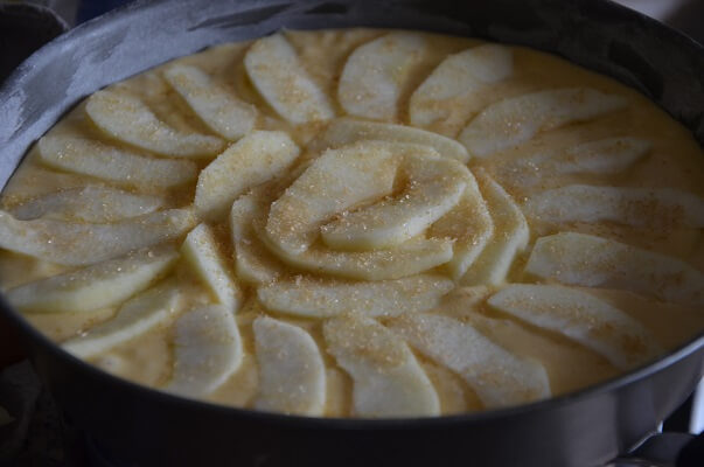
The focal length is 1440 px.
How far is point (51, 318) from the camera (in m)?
0.489
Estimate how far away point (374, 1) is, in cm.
63.8
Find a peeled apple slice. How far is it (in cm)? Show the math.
Position in the image: (355, 295)
Edge pixels: (259, 300), (453, 286)
Apparent size = sqrt((453 - 259)**2 + (300 - 286)**2) = 195 px
Real size ~ 6.6 cm
Depth = focal length * real size / apparent size = 1440 * 6.6 / 195 = 48.7 cm
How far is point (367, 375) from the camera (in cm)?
45.5
